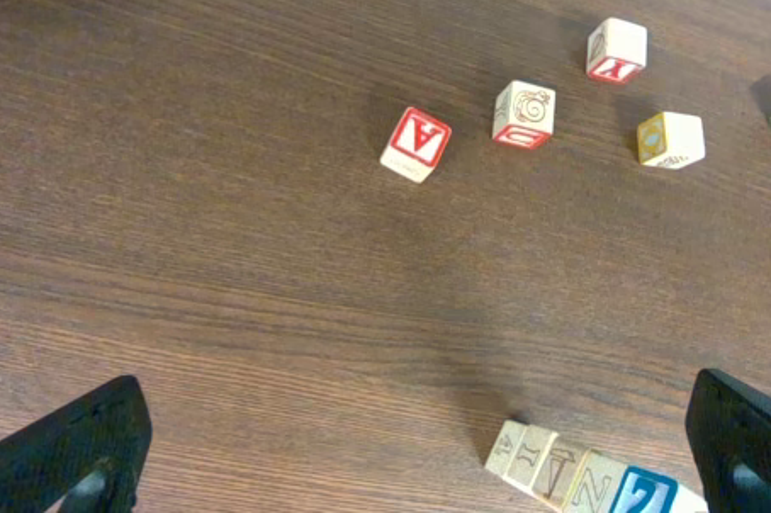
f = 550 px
Prompt: What lateral offset separates the block at pixel (x=411, y=153) from the gripper's fingertips? I need it in cm.
Response: Left: 0.5 cm.

Prompt: If the end effector travels 60 cm straight along where it's pointed, does it stop short of the red-faced cube at pixel (x=525, y=102)? Return a boolean.
Response: False

Prompt: Must the end effector translate rightward to align with the red-faced cube at pixel (x=525, y=102)? Return a boolean.
Response: True

Prompt: tcp to the block at pixel (x=411, y=153) along the approach axis, how far
I need it in cm.
Response: 23.4 cm.

